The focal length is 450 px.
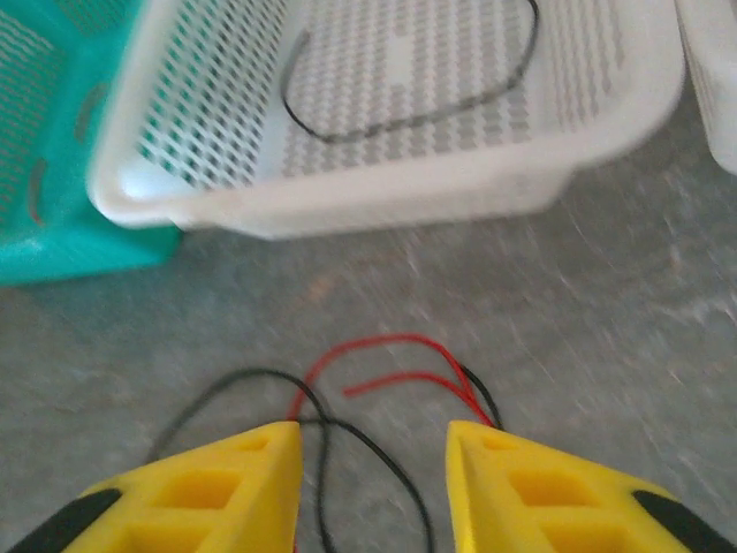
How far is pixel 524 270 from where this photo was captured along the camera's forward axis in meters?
0.246

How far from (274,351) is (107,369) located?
13.6 cm

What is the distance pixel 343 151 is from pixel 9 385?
31.5 centimetres

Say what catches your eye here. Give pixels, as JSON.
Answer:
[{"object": "red strand", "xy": [380, 342]}, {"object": "black strand", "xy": [248, 376]}]

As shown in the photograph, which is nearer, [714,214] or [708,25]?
[708,25]

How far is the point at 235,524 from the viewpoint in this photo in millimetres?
57

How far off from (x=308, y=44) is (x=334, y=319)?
23.6 cm

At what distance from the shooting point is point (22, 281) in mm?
370

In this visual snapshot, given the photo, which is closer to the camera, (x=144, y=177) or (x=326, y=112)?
(x=144, y=177)

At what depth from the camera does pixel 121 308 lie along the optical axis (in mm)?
337

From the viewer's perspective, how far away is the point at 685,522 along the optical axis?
0.057 metres

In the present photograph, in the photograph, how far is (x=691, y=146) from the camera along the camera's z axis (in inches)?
9.43

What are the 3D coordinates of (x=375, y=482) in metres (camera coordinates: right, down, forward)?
(0.001, 0.108, 0.231)

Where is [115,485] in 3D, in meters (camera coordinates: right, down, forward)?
(-0.038, 0.032, 0.066)

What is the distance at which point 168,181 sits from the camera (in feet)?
0.843

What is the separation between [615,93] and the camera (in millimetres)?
167

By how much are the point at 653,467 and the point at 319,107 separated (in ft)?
0.981

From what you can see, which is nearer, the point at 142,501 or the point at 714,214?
the point at 142,501
